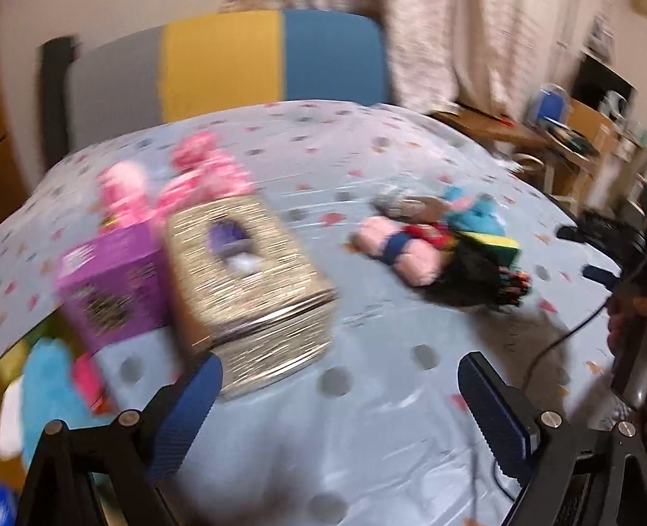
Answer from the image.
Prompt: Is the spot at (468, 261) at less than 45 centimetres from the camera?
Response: yes

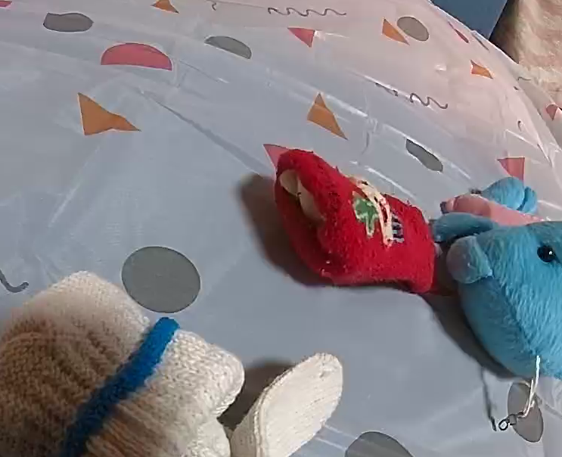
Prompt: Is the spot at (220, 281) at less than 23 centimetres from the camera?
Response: yes

